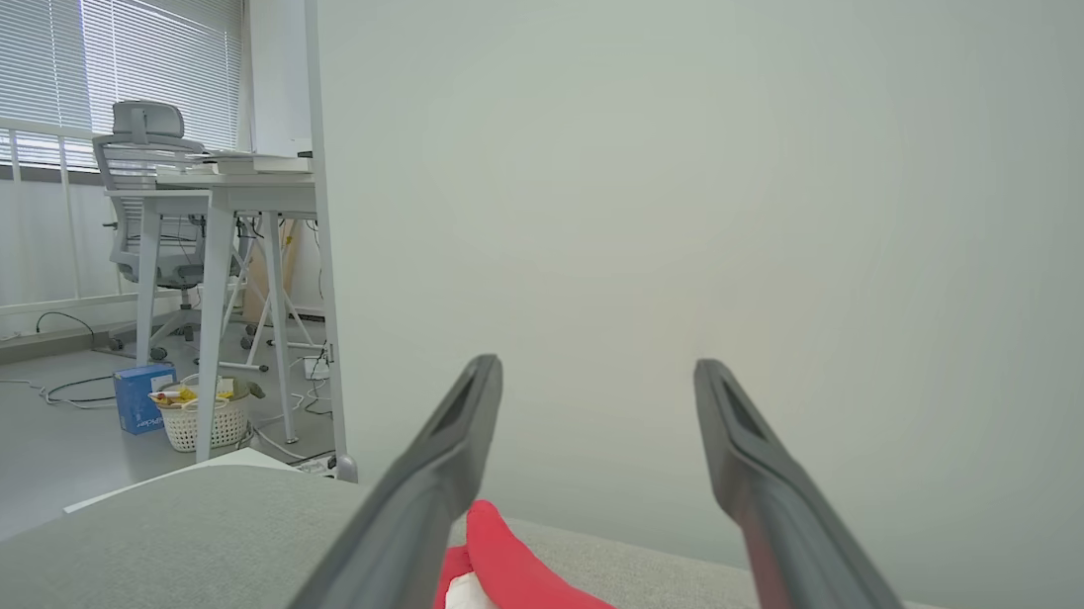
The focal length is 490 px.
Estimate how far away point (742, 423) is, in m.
0.089
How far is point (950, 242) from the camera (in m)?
0.504
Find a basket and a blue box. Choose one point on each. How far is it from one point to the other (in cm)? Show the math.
Basket: pixel (229, 407), depth ≈ 144.5 cm
Blue box: pixel (137, 380), depth ≈ 150.5 cm
Gap in the image plane ≈ 35.9 cm
Depth gap = 150.5 - 144.5 = 6.0 cm
Total distance = √(gap in the image plane² + depth gap²) = √(35.9² + 6.0²) = 36.4 cm
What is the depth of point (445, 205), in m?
0.719
